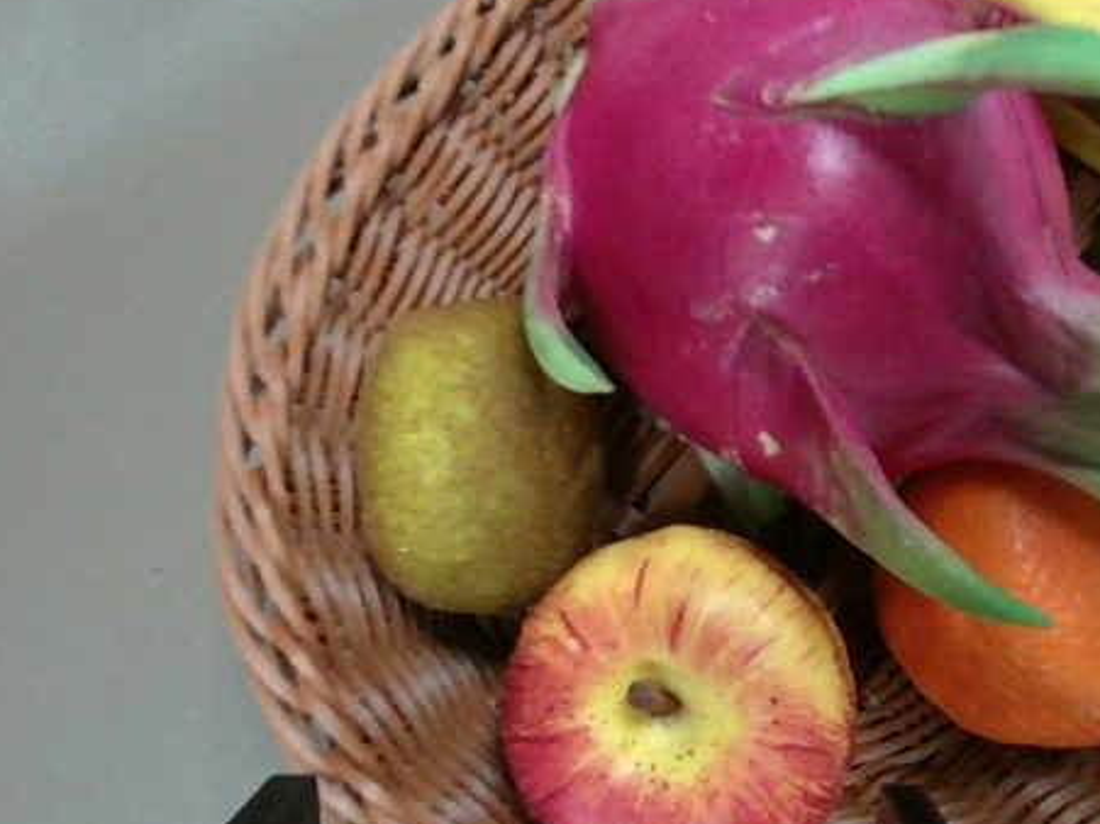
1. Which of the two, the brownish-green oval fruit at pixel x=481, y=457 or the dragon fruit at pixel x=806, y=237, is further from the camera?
The brownish-green oval fruit is more distant.
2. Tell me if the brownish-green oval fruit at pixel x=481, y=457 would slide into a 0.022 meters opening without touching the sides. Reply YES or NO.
NO
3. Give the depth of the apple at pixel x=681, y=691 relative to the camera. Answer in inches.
The apple at pixel x=681, y=691 sits about 7 inches away.
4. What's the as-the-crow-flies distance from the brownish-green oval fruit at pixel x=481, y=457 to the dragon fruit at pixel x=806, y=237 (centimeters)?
It's about 7 centimeters.
